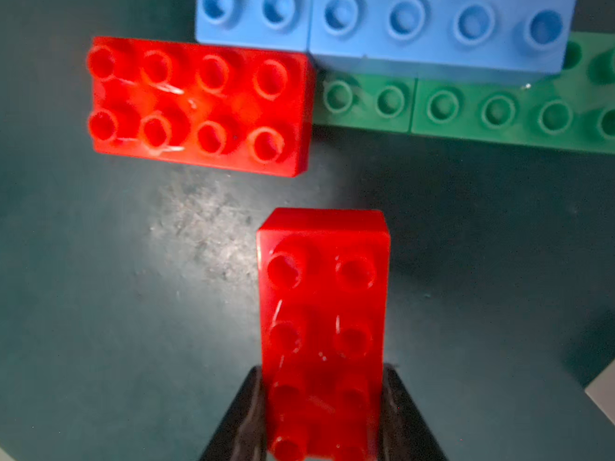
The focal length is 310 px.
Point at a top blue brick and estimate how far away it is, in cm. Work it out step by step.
Pixel: (450, 6)
Edge pixels: (314, 8), (573, 8)
Size in pixels = 573 − 314 = 259 px
Physical size ≈ 6.4 cm
Distance = focal length × physical size ÷ size in pixels = 310 × 6.4 ÷ 259 = 7.7 cm
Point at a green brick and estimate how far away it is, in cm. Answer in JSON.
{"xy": [572, 111], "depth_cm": 9.5}
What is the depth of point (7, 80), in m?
0.145
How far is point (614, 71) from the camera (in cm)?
9.1
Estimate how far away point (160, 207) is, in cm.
14.4
